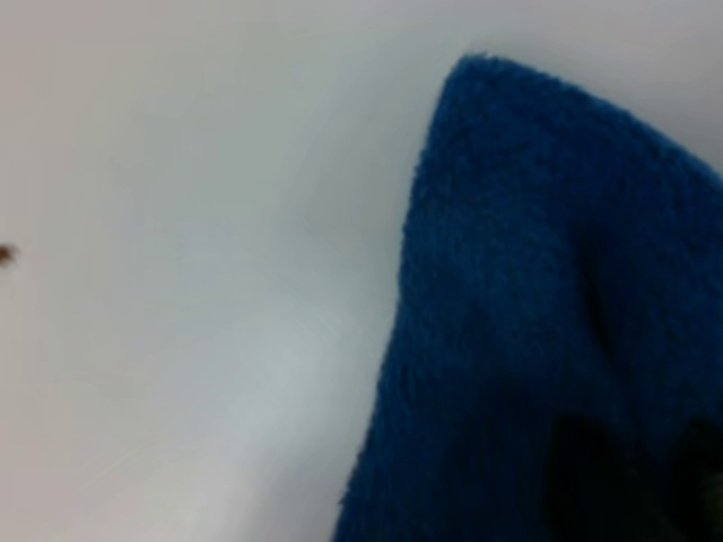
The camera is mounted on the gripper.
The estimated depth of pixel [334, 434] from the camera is 13 centimeters.
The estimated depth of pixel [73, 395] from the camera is 13 centimeters.
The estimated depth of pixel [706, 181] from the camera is 12 centimeters.
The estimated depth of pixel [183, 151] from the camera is 13 centimeters.
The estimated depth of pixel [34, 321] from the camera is 13 centimeters.
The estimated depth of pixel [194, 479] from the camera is 13 centimeters.
